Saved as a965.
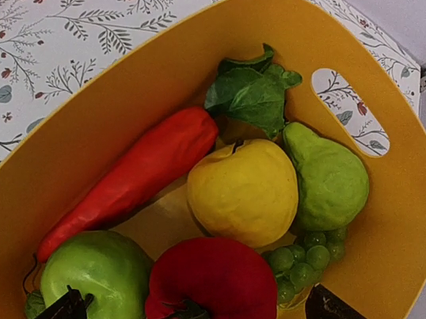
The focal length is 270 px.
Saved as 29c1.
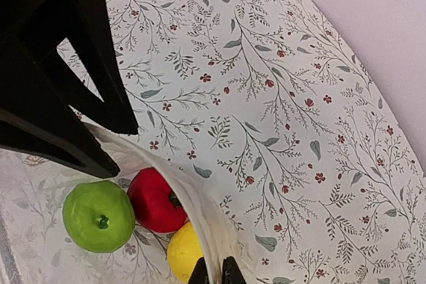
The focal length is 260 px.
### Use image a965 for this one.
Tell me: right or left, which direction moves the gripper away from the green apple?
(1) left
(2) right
2

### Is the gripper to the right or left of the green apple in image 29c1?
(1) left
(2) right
2

